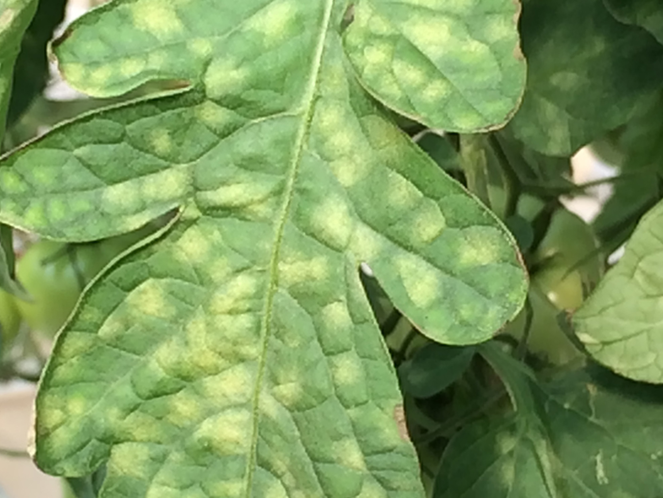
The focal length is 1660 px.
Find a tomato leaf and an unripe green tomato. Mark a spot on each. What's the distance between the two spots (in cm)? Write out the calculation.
Tomato leaf: at (246, 344), depth ≈ 28.1 cm
Unripe green tomato: at (55, 282), depth ≈ 42.5 cm
Offset in the image plane ≈ 5.4 cm
Depth offset = 42.5 - 28.1 = 14.4 cm
Distance = √(offset in the image plane² + depth offset²) = √(5.4² + 14.4²) = 15.4 cm
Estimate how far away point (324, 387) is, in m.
0.281
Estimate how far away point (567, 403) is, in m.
0.350
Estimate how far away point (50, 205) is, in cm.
27.4
